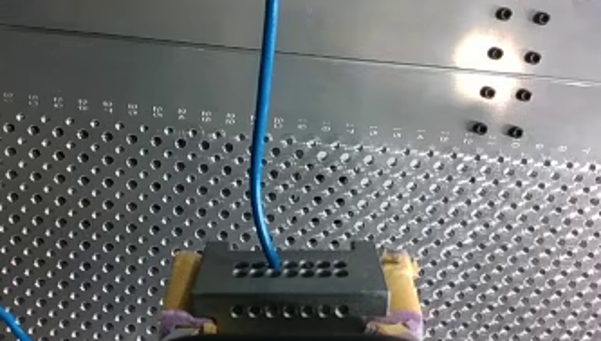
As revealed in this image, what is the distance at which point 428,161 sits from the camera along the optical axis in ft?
1.547

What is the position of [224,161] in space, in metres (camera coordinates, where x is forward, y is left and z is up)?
(0.465, 0.065, 0.008)

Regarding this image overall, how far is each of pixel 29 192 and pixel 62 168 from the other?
3.7 cm

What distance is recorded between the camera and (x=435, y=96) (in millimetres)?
457

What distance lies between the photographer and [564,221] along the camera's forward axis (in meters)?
0.493

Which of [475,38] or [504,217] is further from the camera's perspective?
[504,217]

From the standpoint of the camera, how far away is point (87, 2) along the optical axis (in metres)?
0.427

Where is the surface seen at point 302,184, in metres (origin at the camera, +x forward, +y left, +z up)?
(0.474, -0.002, -0.013)

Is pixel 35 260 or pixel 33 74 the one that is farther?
pixel 35 260

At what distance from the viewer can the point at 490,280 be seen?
50.5 cm

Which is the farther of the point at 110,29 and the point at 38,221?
the point at 38,221

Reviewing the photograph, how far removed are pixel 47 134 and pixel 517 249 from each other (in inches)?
16.64

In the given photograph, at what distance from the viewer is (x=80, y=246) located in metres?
0.480

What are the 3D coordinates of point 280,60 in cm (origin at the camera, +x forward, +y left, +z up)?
(44.4, 1.6, 8.9)

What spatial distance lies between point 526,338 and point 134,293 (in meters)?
0.373

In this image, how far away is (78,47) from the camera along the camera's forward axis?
0.436 m

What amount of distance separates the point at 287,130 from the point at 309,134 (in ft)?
0.061

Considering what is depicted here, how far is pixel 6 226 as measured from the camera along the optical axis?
1.550ft

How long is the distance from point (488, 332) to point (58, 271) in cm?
40.4

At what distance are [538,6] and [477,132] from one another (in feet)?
0.352

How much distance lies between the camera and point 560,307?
0.514 m
